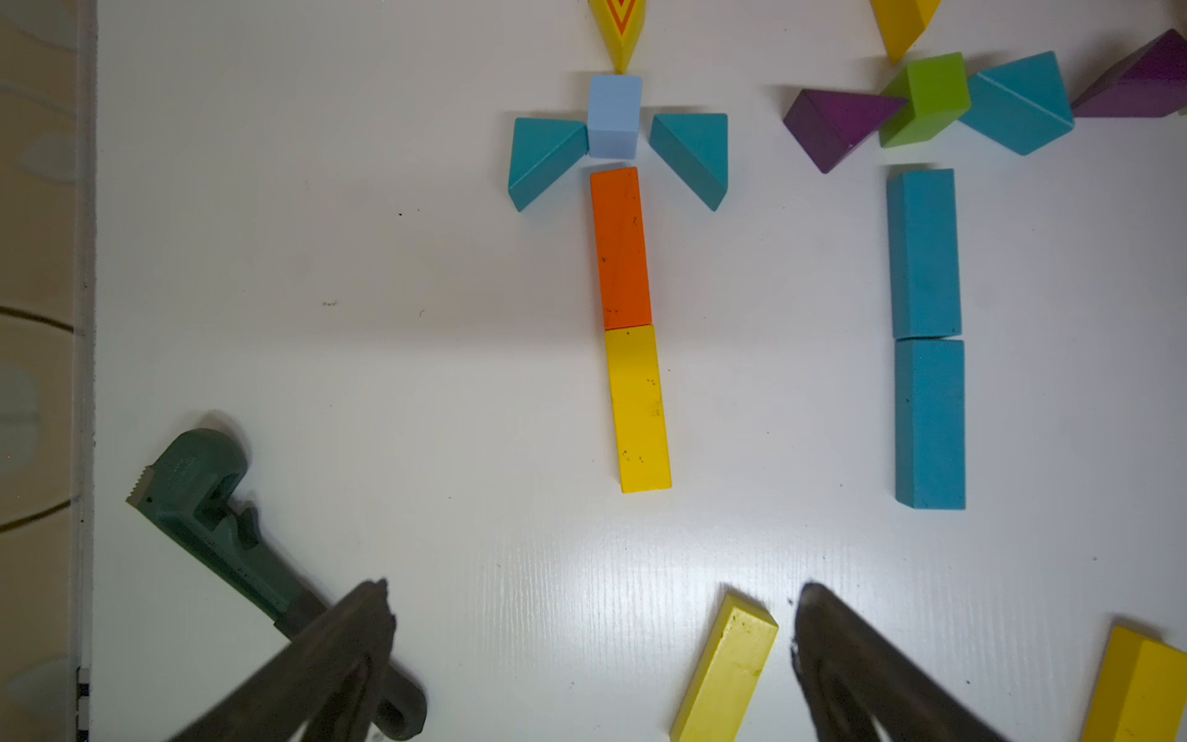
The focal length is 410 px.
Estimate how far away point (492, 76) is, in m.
0.269
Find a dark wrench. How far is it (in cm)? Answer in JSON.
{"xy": [205, 514], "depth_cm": 25.2}
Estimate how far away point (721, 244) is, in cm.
25.7
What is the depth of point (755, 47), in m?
0.260
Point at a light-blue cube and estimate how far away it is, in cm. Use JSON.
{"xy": [614, 115], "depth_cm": 23.3}
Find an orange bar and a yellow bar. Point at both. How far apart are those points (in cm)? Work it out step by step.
Orange bar: at (619, 247), depth ~ 24.6 cm
Yellow bar: at (638, 408), depth ~ 24.3 cm
Difference across the image ~ 9.0 cm
Depth difference = 24.6 - 24.3 = 0.3 cm
Total distance = sqrt(difference across the image**2 + depth difference**2) = sqrt(9.0**2 + 0.3**2) = 9.0 cm
